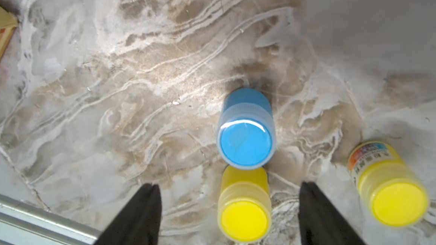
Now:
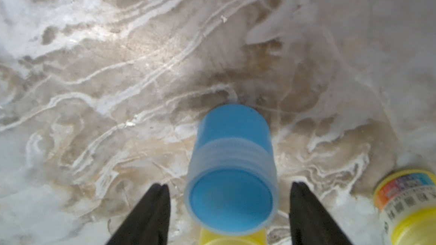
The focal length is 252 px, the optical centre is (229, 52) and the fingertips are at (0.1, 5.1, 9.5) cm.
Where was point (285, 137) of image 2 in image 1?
[282, 114]
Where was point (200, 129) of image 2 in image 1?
[223, 107]
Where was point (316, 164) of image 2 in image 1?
[305, 136]
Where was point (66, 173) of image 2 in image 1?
[125, 142]
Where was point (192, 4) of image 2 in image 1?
[222, 21]
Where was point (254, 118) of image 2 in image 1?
[261, 96]
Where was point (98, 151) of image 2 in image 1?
[150, 124]
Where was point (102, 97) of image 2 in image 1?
[159, 83]
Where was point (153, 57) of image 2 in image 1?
[195, 55]
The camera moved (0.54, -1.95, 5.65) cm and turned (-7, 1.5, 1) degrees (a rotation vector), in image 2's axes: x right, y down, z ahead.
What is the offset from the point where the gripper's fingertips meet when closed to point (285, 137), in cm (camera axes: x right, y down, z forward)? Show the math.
In image 1: (282, 114)
Lens distortion: small
Corrected for the turn = (282, 114) rotated by (7, -1.5, -1) degrees = (275, 81)
Shift in y = 81 - 137 = -56 px
Pixels from centre = 81 - 52 = 29 px
Depth = (focal length * move down - pixels from centre * move ahead) / shift = (252 * (-1.95) - 29 * 5.65) / (-56) = (-491.4 - 163.85) / (-56) = -655.25 / (-56) = 11.7 cm
Right of the camera ~ 2.6 cm
Down from the camera ~ 3.7 cm
From the fingertips = (right, down, depth) - fingertips = (2.6, 3.7, 11.7) - (0.1, 5.1, 9.5) = (2.5, -1.4, 2.2) cm
Would closing now pinch that exact spot? no
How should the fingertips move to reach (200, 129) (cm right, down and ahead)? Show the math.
In image 1: (223, 107)
Lens distortion: small
Corrected for the turn = (223, 107) rotated by (7, -1.5, -1) degrees = (217, 76)
Shift in y = 76 - 129 = -53 px
Pixels from centre = 76 - 52 = 24 px
Depth = (focal length * move down - pixels from centre * move ahead) / shift = (252 * (-1.95) - 24 * 5.65) / (-53) = (-491.4 - 135.6) / (-53) = -627 / (-53) = 11.8 cm
Right of the camera ~ -1.4 cm
Down from the camera ~ 3.4 cm
From the fingertips = (right, down, depth) - fingertips = (-1.4, 3.4, 11.8) - (0.1, 5.1, 9.5) = (-1.5, -1.7, 2.3) cm
Would closing now pinch that exact spot? no
